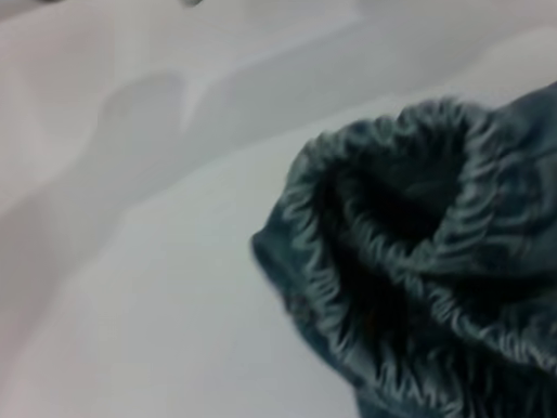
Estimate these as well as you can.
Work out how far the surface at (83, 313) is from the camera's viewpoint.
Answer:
~0.348 m.
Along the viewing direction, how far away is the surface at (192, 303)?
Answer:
~0.324 m.
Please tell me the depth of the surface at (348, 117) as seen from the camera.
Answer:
~0.340 m.
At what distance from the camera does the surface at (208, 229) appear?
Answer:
~0.341 m.
